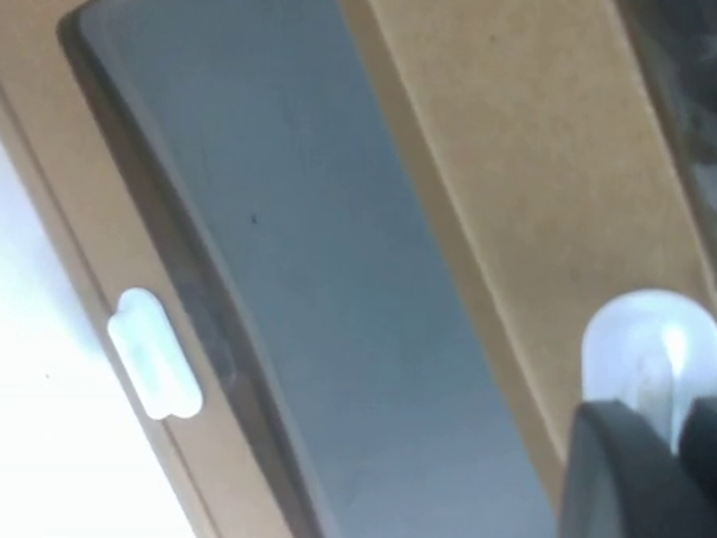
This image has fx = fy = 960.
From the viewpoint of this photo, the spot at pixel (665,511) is 3.5 inches away.
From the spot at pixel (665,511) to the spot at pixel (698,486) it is 0.5 inches.
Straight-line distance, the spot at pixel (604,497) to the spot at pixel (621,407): 0.7 inches.
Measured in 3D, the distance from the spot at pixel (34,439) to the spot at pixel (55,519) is 0.8 inches.
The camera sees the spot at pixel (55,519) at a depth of 9.6 inches.
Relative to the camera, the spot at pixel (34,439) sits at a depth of 9.7 inches.
